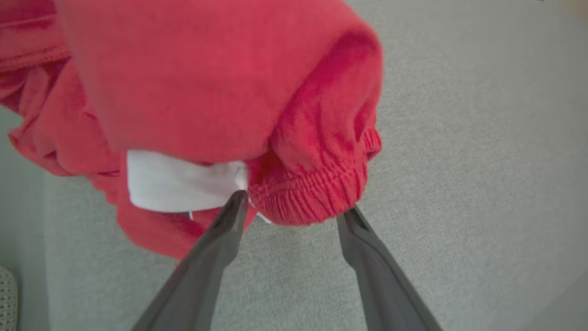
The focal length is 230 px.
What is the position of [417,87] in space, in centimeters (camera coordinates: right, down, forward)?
(11.4, -8.9, 20.5)

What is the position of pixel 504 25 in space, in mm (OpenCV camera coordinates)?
(263, -197, 263)

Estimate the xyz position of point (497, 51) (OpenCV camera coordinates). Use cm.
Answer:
(23.2, -15.0, 24.3)

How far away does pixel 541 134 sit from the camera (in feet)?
0.70

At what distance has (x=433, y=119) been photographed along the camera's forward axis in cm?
19.3

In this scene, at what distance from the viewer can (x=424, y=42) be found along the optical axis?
0.23m

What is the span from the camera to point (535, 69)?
0.794ft

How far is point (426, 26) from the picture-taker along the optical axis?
240 millimetres

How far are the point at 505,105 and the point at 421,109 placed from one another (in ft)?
0.33

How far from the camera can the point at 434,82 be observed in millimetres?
210

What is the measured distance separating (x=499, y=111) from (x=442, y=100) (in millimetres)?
64

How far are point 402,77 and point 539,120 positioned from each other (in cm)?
15.8

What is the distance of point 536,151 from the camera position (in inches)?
8.09

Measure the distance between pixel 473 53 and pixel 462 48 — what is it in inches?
0.53

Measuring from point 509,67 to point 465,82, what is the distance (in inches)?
2.99

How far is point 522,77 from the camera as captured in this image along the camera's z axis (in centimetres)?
23.3

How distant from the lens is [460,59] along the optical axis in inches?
9.03
